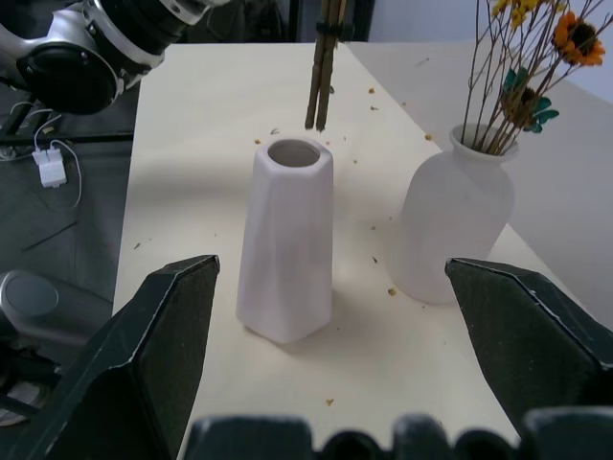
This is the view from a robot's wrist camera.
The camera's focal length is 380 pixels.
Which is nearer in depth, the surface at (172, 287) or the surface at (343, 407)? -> The surface at (172, 287), it seems.
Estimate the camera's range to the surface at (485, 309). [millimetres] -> Its depth is about 86 millimeters.
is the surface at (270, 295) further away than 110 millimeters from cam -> Yes
